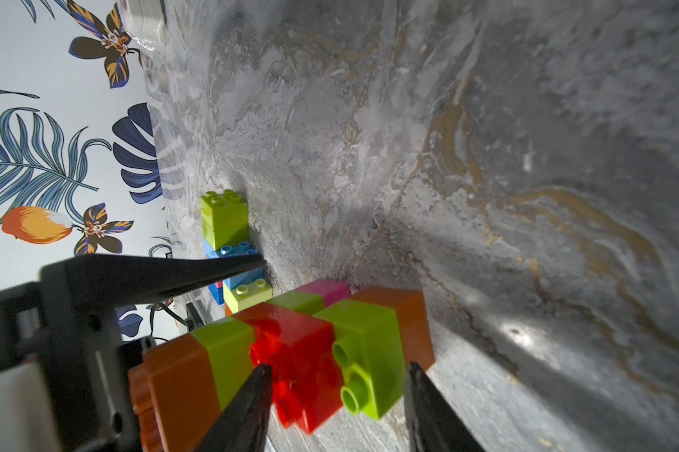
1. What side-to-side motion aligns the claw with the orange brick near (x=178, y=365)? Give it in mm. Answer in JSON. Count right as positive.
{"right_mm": -62}
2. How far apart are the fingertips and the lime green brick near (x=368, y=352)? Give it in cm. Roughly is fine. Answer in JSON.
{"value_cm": 2}
